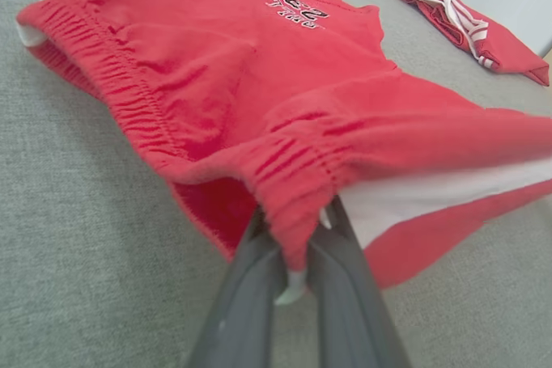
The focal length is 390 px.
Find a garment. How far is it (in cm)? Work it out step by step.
Pixel: (480, 36)
Opposite edges: (461, 48), (485, 16)
Size in pixels = √((485 - 461)² + (48 - 16)²) = 40 px
True size ≈ 4.5 cm
Depth = focal length × true size / size in pixels = 390 × 4.5 / 40 = 43.9 cm
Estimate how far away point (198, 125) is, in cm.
17.7
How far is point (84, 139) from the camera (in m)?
0.17
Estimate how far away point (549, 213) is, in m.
0.32
